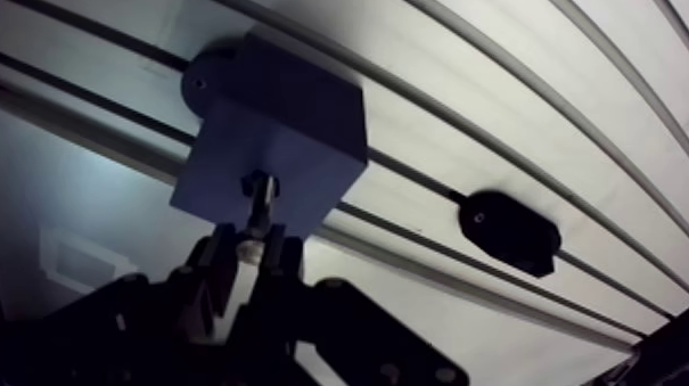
Q: Depth check: which is nearer the camera, the point at x=310, y=248 or the point at x=205, y=188?
A: the point at x=205, y=188
Q: If I'm looking through this camera, how far away is the point at x=60, y=226?
A: around 30.9cm
Q: please estimate depth for the point at x=371, y=245
A: around 34.3cm
Q: Depth reading at the point at x=257, y=128?
A: around 18.3cm
Q: Quick sanity check: the point at x=300, y=8 more than 10cm out from the camera?
A: yes
